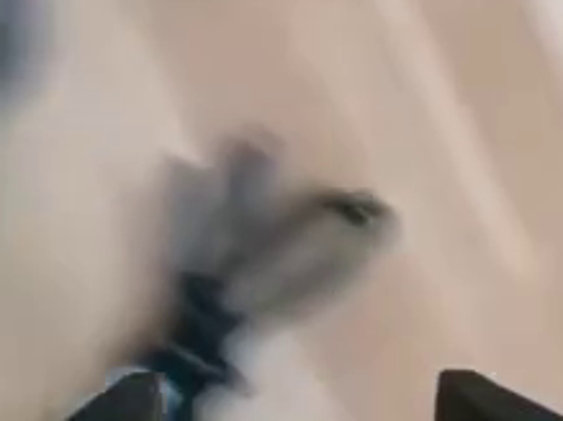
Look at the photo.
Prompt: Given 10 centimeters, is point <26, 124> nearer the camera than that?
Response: no

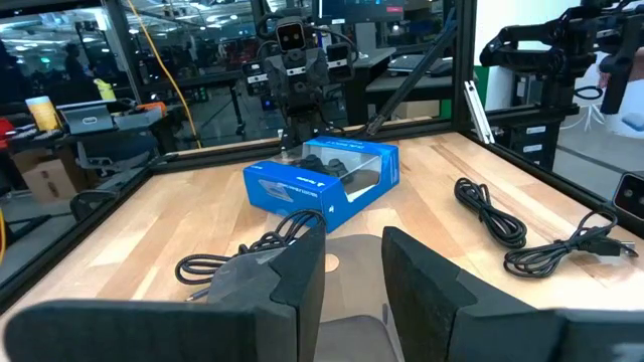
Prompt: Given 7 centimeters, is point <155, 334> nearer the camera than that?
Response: yes

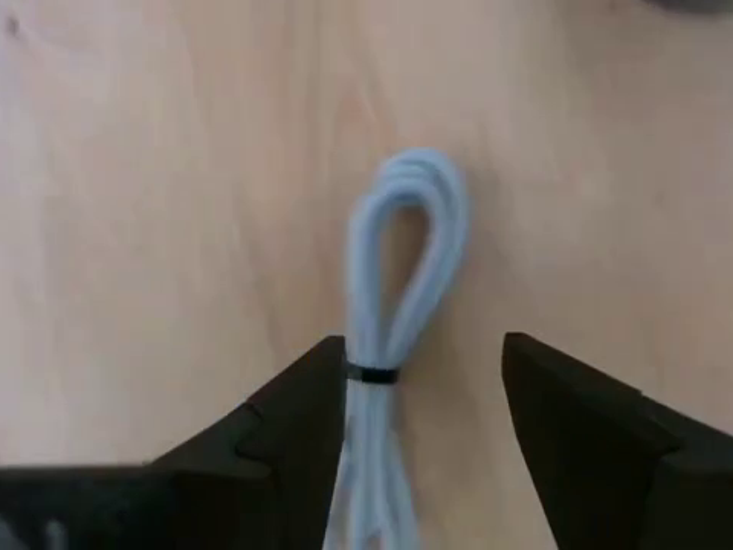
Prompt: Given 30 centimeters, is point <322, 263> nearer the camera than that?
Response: yes

